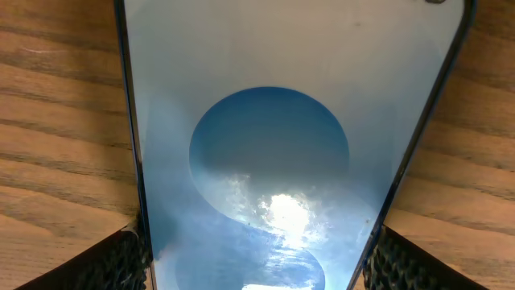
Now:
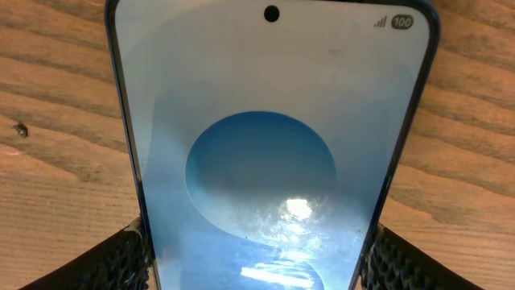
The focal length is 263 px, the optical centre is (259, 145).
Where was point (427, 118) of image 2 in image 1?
[461, 167]
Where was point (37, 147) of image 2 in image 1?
[3, 205]
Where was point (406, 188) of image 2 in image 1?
[431, 241]
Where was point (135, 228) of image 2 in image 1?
on the gripper
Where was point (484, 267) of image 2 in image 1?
out of view
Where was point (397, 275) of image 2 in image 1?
on the gripper
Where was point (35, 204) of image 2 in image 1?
[13, 257]
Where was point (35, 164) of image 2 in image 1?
[4, 221]
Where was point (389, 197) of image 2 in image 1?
hidden
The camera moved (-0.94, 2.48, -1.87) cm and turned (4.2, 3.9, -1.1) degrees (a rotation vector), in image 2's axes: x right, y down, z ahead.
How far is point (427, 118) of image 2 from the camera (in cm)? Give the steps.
Match in image 1: (461, 167)
Lens distortion: small
Corrected for the turn = (461, 167) rotated by (-4.2, -3.9, 1.1) degrees = (435, 189)
Shift in y = 189 - 118 = 71 px
Pixels from centre = 189 - 145 = 44 px
Depth = (focal length * move down - pixels from centre * move ahead) / shift = (263 * 2.48 - 44 * (-1.87)) / 71 = (652.24 - (-82.28)) / 71 = 734.52 / 71 = 10.3 cm
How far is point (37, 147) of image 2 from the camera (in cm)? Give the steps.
Match in image 1: (3, 205)
Lens distortion: small
Corrected for the turn = (3, 205) rotated by (-4.2, -3.9, 1.1) degrees = (-42, 225)
Shift in x = -42 - 37 = -79 px
Pixels from centre = -42 - 259 = -301 px
Depth = (focal length * move right - pixels from centre * move ahead) / shift = (263 * (-0.94) - (-301) * (-1.87)) / (-79) = (-247.22 - 562.87) / (-79) = -810.09 / (-79) = 10.3 cm
